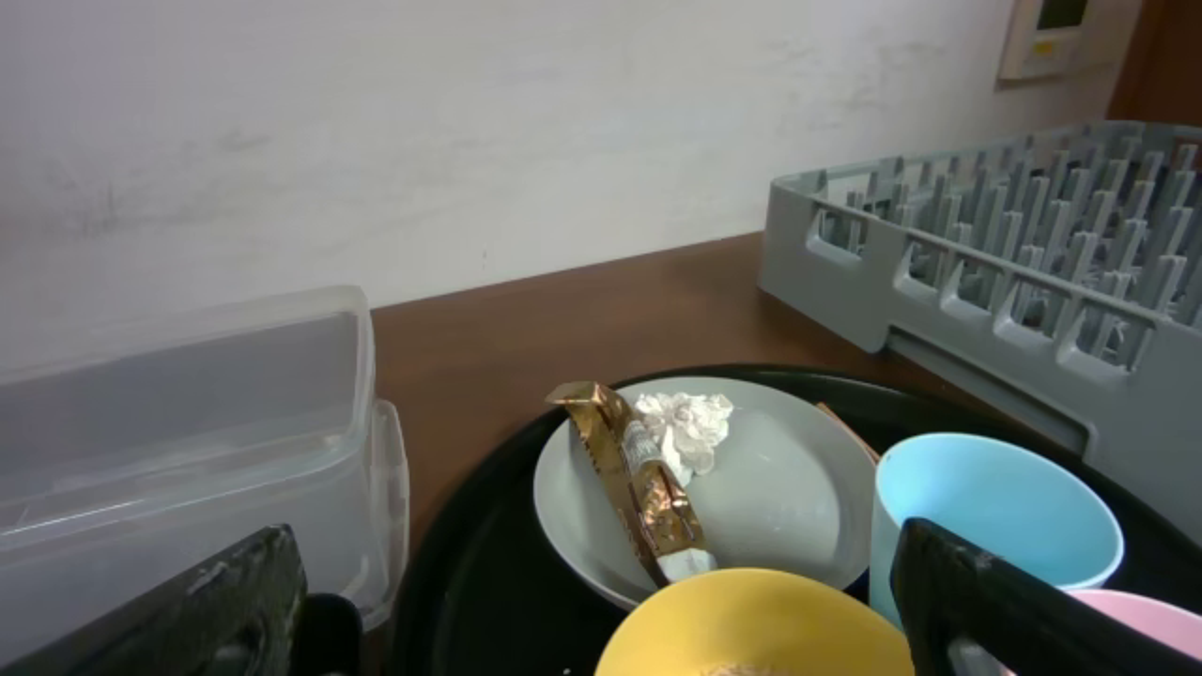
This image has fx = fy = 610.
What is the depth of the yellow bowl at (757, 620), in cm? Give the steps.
Physical size ≈ 9.5 cm
Opposite edges: (624, 622), (887, 622)
Apparent size = 887 - 624 = 263 px
Depth = focal length * physical size / apparent size = 610 * 9.5 / 263 = 22.0 cm
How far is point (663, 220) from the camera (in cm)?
68.7
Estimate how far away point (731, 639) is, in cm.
22.9
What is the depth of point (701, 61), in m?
0.625
